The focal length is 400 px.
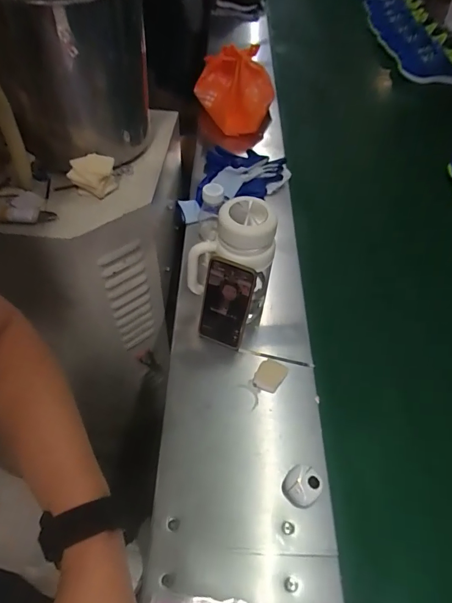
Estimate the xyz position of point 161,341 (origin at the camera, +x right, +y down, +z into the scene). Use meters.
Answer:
(-0.162, 0.101, 1.004)

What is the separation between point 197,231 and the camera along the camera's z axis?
864 mm

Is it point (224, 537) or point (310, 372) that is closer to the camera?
point (224, 537)

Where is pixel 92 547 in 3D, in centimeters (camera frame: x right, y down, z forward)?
(-9.0, 16.6, 26.9)

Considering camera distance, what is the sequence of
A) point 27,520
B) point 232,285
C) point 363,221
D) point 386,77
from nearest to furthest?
point 27,520
point 232,285
point 363,221
point 386,77

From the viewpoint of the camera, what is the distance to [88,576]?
260 millimetres

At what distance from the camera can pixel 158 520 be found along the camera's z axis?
52.4 cm

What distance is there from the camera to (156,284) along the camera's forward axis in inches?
32.01

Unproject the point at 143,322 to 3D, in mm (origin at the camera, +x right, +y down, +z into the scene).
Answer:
(-178, 45, 861)

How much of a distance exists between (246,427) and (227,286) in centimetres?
21.9

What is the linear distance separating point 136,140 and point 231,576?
71.1 cm

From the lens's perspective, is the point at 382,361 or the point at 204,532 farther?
the point at 382,361

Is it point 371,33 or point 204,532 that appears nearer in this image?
point 204,532

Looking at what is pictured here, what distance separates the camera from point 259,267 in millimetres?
630

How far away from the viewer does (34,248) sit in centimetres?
61.7

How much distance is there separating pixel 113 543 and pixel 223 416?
1.129 feet

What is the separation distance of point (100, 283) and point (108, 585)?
0.51m

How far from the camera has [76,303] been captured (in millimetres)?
722

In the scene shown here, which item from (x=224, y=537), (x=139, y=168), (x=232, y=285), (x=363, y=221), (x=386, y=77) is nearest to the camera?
(x=224, y=537)

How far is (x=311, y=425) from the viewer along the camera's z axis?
1.988ft

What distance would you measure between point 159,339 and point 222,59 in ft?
2.66

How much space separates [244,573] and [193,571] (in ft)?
0.20

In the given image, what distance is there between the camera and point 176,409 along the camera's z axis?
61.6cm
